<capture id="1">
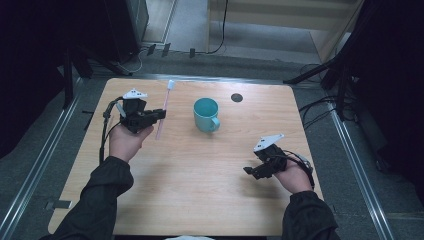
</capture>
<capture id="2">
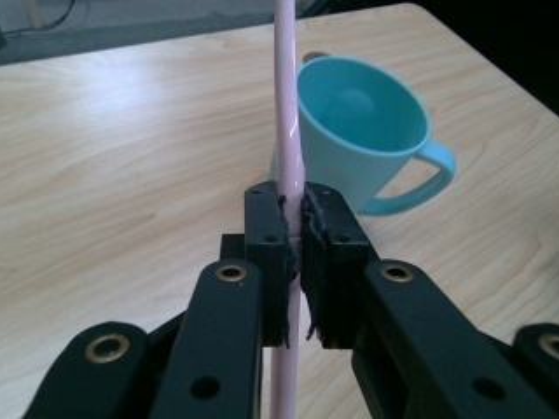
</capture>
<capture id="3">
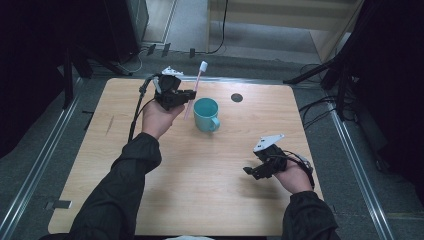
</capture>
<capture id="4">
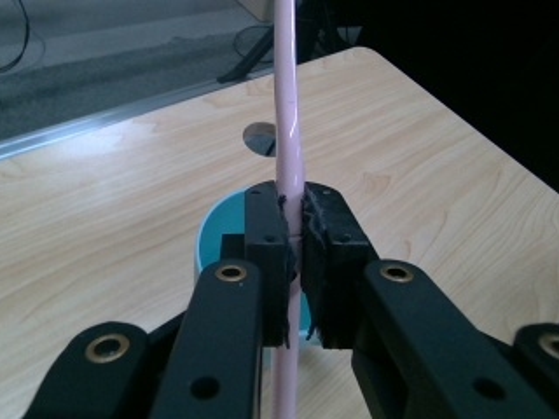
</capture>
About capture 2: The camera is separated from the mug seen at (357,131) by 280 millimeters.
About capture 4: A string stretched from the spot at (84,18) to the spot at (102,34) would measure 77 millimeters.
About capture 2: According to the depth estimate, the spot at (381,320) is 68 millimeters from the camera.
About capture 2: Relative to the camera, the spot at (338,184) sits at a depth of 234 millimeters.
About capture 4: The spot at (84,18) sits 1375 millimeters from the camera.
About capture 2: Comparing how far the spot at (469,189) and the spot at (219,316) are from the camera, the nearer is the spot at (219,316).
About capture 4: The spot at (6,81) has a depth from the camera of 1147 millimeters.
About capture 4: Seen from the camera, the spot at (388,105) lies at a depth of 486 millimeters.
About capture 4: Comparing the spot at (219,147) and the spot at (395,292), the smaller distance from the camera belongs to the spot at (395,292).
